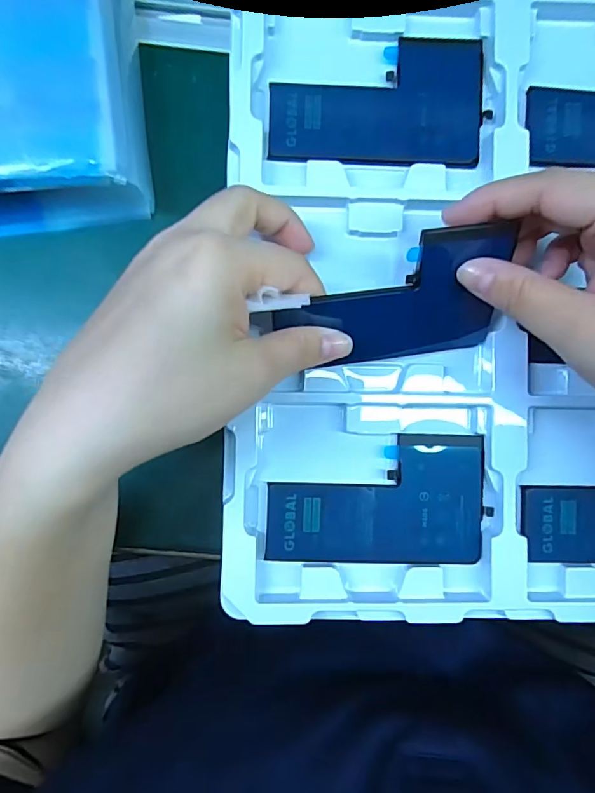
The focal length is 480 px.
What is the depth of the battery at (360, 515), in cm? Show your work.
Edges: (266, 505), (483, 505)
Actual span ≈ 11.0 cm
Span in pixels = 483 − 266 = 217 px
Distance = focal length × actual span / span in pixels = 480 × 11.0 / 217 = 24.3 cm
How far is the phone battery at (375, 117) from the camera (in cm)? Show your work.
Edges: (269, 96), (481, 104)
Actual span ≈ 11.0 cm
Span in pixels = √((481 − 269)² + (104 − 96)²) = 212 px
Distance = focal length × actual span / span in pixels = 480 × 11.0 / 212 = 24.9 cm
